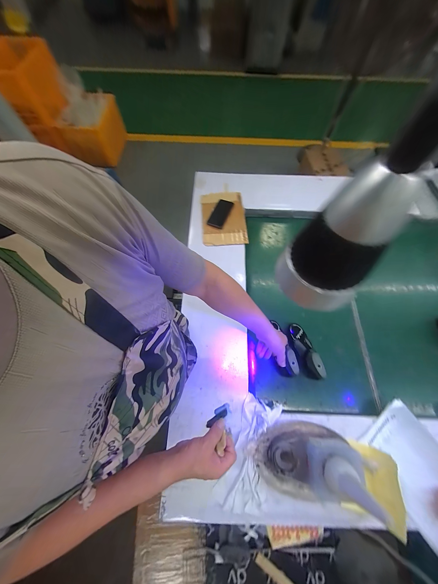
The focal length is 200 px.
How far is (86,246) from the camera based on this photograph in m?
0.19

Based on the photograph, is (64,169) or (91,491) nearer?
(64,169)

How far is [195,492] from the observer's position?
0.55 metres

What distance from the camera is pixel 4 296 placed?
0.443 feet

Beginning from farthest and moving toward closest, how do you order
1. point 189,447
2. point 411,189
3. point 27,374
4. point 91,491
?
point 411,189 → point 189,447 → point 91,491 → point 27,374

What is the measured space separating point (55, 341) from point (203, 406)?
568 mm

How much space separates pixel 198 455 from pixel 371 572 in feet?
5.34

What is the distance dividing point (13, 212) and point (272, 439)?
721mm

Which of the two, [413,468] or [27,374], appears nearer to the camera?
[27,374]

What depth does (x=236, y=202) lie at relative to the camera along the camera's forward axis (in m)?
0.99

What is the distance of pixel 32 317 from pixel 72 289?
0.04m

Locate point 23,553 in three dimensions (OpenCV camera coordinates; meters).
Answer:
(-0.264, 0.352, 0.263)

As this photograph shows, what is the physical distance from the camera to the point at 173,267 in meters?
0.31

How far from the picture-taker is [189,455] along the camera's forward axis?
0.36 metres

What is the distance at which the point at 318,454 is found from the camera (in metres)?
0.49

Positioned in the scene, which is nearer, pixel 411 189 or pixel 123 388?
pixel 123 388

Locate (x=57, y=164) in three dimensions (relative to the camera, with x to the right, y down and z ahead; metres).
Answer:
(-0.145, -0.115, 0.175)

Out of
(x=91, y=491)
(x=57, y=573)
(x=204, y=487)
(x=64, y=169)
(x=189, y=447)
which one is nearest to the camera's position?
(x=64, y=169)

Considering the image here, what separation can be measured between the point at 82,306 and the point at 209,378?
1.818 feet

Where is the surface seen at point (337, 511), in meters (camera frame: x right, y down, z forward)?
(0.323, 0.598, 0.532)

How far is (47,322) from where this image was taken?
156 mm

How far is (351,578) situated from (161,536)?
49.70 inches

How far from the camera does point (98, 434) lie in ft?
0.73
